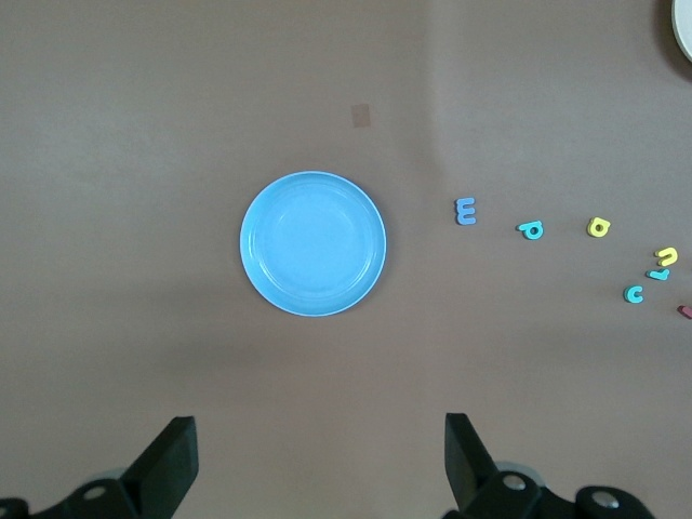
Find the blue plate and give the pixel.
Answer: (x=313, y=242)
